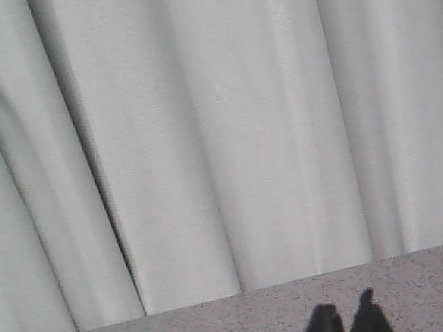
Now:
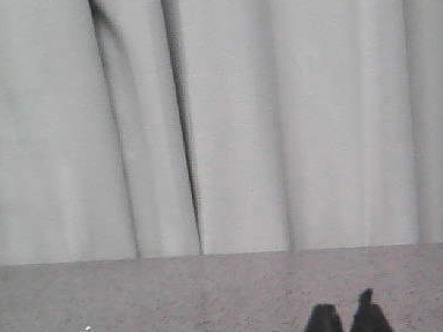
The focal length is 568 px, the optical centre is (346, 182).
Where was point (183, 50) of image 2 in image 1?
[82, 105]
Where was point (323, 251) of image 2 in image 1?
[275, 287]
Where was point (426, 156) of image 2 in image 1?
[368, 170]
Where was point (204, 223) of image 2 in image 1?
[142, 282]
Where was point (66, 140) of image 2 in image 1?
out of view
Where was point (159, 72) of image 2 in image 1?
[59, 133]
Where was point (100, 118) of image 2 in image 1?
[1, 193]
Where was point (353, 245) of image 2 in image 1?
[306, 273]
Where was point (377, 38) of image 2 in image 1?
[299, 62]
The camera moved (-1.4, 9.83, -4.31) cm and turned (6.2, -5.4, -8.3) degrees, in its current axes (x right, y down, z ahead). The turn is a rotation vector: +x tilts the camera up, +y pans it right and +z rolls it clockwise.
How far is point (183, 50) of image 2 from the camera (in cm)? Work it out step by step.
In image 1: (82, 105)
Lens distortion: small
Without the rotation = (82, 105) rotated by (-6.2, 5.4, 8.3) degrees = (156, 137)
Parallax in y = 137 - 50 = 87 px
Pixels from centre = 137 - 182 = -45 px
Depth = (focal length * move down - pixels from centre * move ahead) / parallax = (568 * 9.83 - (-45) * (-4.31)) / 87 = (5583.44 - 193.95) / 87 = 5389.49 / 87 = 61.9 cm
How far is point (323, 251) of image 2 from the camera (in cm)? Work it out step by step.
In image 1: (275, 287)
Lens distortion: small
Without the rotation = (275, 287) rotated by (-6.2, 5.4, 8.3) degrees = (309, 343)
Parallax in y = 343 - 251 = 92 px
Pixels from centre = 343 - 182 = 161 px
Depth = (focal length * move down - pixels from centre * move ahead) / parallax = (568 * 9.83 - 161 * (-4.31)) / 92 = (5583.44 - (-693.91)) / 92 = 6277.35 / 92 = 68.2 cm
